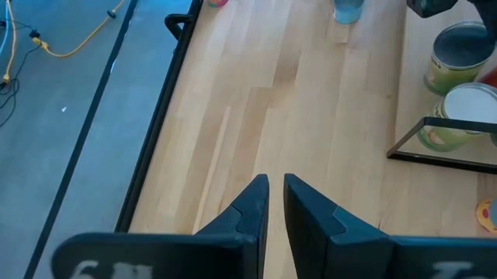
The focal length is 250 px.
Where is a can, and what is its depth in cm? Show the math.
Position in the image: (463, 45)
Opposite edges: (435, 42), (478, 72)
Size in the image = √((478 - 435)² + (72 - 42)²) = 52 px
Physical size ≈ 6.8 cm
Distance = focal length · physical size / size in the image = 250 · 6.8 / 52 = 32.7 cm
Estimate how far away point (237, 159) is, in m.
0.520
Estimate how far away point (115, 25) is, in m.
1.958
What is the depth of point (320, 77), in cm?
52.7
